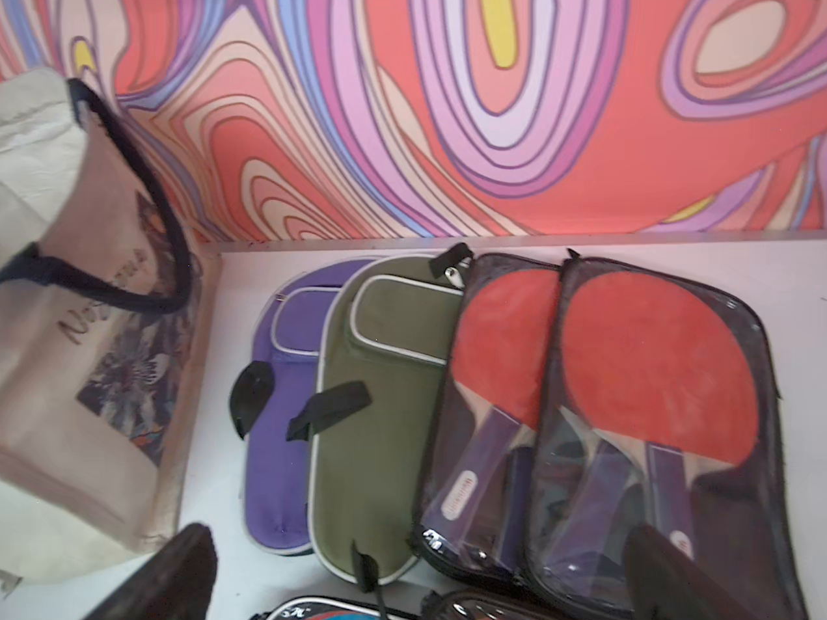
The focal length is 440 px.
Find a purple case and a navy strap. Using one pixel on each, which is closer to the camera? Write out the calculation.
Purple case: at (287, 331), depth: about 45.2 cm
Navy strap: at (31, 266), depth: about 23.8 cm
Depths: 23.8 < 45.2
Closer to the camera: navy strap
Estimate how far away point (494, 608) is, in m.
0.266
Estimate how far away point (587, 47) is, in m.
0.392
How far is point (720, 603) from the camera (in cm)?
7.2
